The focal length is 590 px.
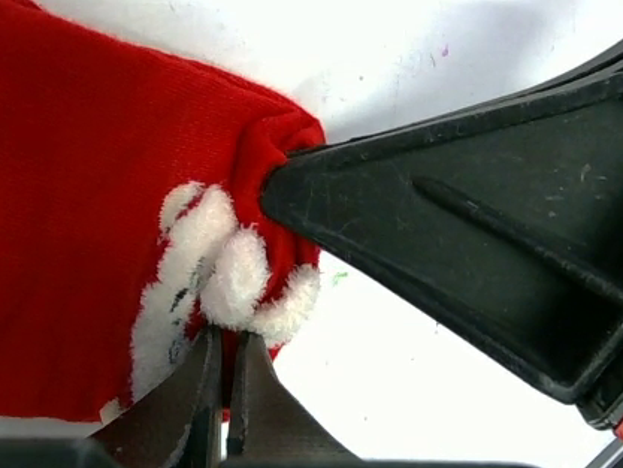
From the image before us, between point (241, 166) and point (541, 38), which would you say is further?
point (541, 38)

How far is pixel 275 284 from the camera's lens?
14.4 centimetres

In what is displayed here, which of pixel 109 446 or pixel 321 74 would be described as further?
pixel 321 74

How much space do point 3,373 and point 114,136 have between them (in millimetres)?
52

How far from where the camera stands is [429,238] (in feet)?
0.433

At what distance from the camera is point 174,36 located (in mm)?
128

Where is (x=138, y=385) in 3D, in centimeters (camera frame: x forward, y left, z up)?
(13.0, 4.0, -3.5)

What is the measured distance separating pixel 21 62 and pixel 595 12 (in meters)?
0.248

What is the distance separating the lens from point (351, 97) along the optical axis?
0.172 m

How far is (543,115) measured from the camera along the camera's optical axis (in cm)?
12.1

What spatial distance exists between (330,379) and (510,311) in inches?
3.21

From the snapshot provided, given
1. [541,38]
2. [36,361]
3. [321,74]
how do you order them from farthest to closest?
[541,38] > [321,74] > [36,361]

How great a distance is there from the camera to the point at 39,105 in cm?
10.4

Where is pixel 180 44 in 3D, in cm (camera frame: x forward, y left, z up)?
(12.9, 2.9, 4.2)

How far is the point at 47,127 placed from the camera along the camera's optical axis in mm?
105

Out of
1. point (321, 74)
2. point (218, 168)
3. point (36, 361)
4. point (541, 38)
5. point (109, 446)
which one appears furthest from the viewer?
point (541, 38)

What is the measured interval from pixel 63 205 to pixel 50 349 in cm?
3.0

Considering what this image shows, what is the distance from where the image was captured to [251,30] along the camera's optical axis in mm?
142

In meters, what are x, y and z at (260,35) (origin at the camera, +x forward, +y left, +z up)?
(0.144, 0.013, 0.048)

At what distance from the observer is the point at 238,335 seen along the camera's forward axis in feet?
0.448

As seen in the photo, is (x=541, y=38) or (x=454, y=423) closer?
(x=541, y=38)

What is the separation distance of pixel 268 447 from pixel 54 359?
0.202 feet
